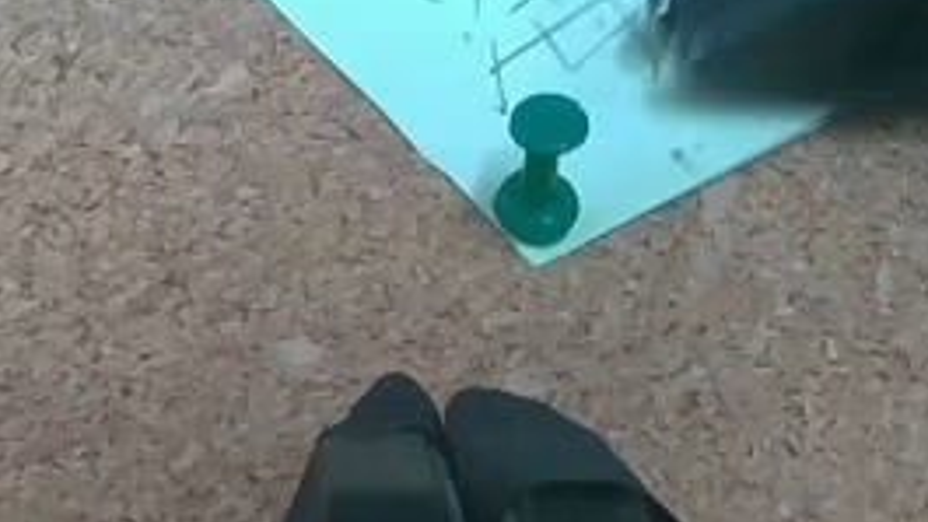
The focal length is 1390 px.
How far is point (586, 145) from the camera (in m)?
0.134
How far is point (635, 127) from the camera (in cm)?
13.7
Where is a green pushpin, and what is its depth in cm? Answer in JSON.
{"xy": [537, 204], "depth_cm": 12.4}
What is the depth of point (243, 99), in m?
0.135
